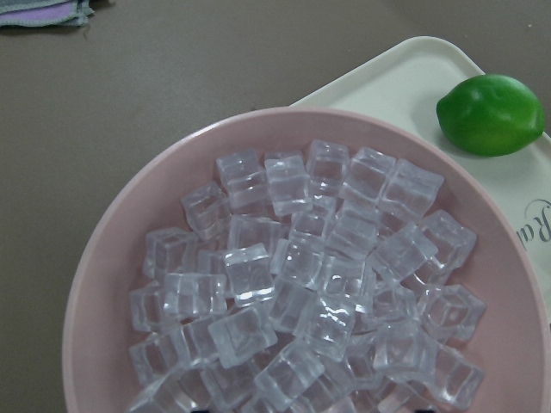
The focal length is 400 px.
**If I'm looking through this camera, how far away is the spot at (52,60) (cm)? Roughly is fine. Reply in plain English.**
Maybe 32 cm.

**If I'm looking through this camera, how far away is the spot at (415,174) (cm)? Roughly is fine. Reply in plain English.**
Maybe 20 cm.

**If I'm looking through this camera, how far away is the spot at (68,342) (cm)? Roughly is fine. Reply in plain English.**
Maybe 16 cm.

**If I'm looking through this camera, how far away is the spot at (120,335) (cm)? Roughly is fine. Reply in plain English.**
Maybe 19 cm.

